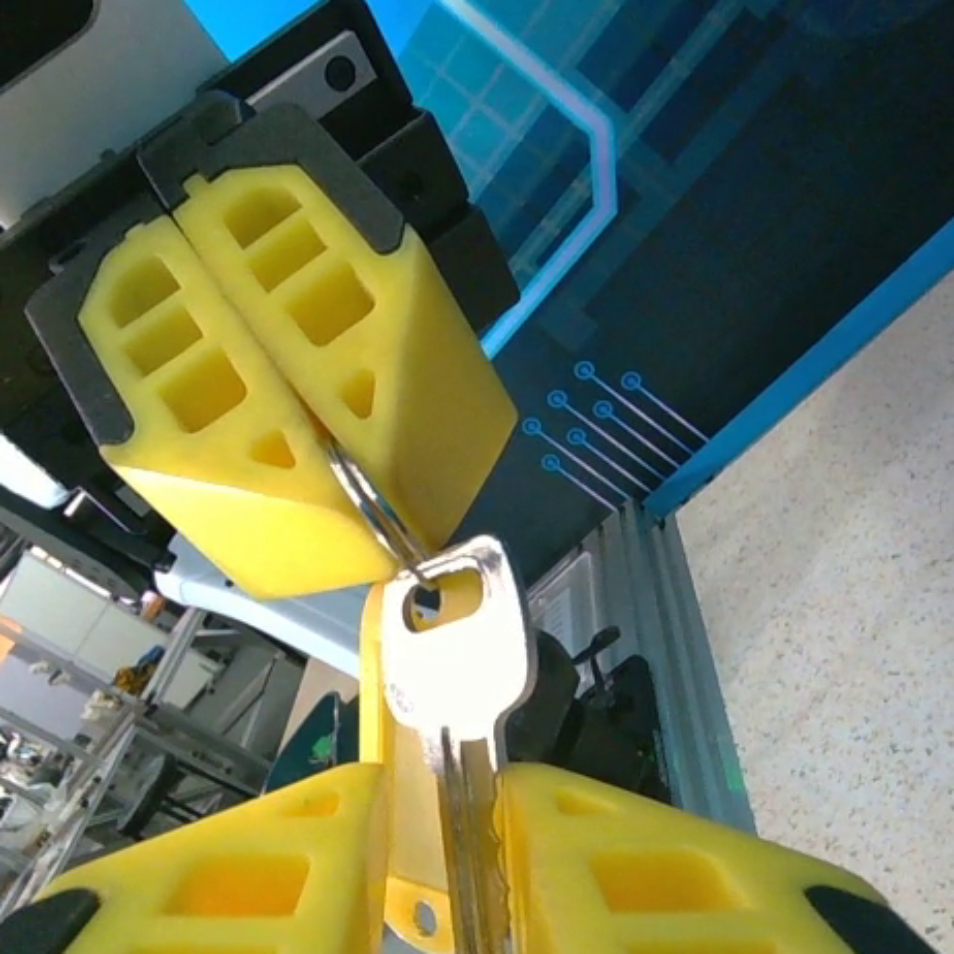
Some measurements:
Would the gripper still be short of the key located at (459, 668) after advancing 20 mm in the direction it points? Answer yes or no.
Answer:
no
